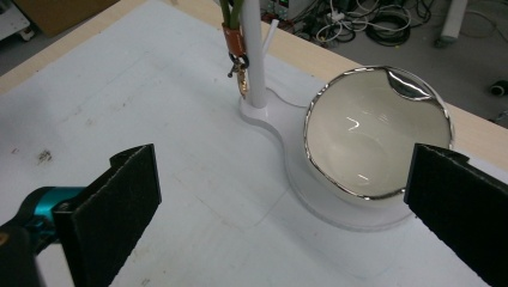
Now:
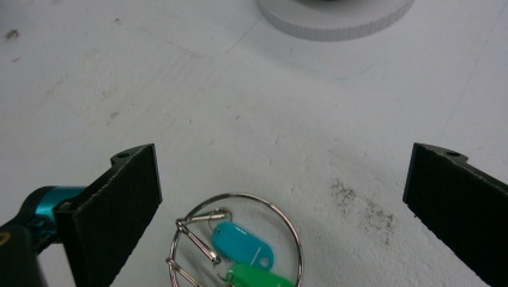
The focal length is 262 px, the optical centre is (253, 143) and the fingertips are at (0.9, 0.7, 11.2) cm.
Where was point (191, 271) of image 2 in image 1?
out of view
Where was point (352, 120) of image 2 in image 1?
out of view
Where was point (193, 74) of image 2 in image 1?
[224, 246]
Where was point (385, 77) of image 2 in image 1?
[399, 284]
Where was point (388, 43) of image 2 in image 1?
[401, 244]
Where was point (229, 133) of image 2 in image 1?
out of view
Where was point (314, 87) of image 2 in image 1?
[336, 285]
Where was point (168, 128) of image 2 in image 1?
out of view
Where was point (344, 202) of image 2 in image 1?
out of view
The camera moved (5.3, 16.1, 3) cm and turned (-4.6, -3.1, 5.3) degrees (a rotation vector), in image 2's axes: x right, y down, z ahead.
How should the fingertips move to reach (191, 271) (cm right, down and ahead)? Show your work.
Same point in image 1: out of view, so can't triangulate
Depth by eye ≈ 18.5 cm
Right of the camera ≈ -4.4 cm
Down from the camera ≈ 9.2 cm
From the fingertips = (right, down, depth) − fingertips = (-4.4, 9.2, 18.5) − (0.9, 0.7, 11.2) = (-5.3, 8.5, 7.3) cm
Between the fingers? no
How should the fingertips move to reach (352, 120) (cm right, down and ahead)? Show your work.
Same point in image 1: out of view, so can't triangulate
Depth by eye ≈ 21.4 cm
Right of the camera = (x − centre x) × depth / focal length = (352 − 253) × 21.4 / 262 = 8.1 cm
Down from the camera = (y − centre y) × depth / focal length = (120 − 143) × 21.4 / 262 = -1.9 cm
From the fingertips = (right, down, depth) − fingertips = (8.1, -1.9, 21.4) − (0.9, 0.7, 11.2) = (7.2, -2.6, 10.2) cm
Between the fingers? no
